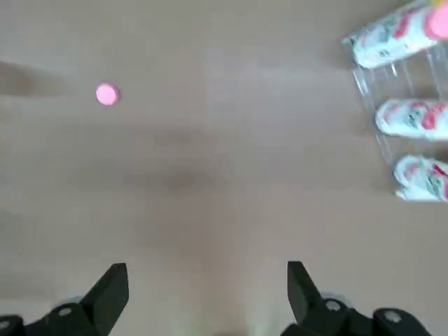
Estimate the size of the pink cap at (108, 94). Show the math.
Physical size ≈ 4.7 cm
Endpoints: (96, 94), (119, 94)
Size in pixels = 119 - 96 = 23 px
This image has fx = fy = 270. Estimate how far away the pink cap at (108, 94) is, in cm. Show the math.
Depth = focal length * physical size / size in pixels = 270 * 4.7 / 23 = 55.2 cm
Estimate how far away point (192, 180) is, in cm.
59.7
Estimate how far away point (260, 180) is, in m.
0.595
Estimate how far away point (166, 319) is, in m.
0.683
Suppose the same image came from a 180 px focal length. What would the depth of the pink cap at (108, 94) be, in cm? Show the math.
Depth = focal length * physical size / size in pixels = 180 * 4.7 / 23 = 36.8 cm
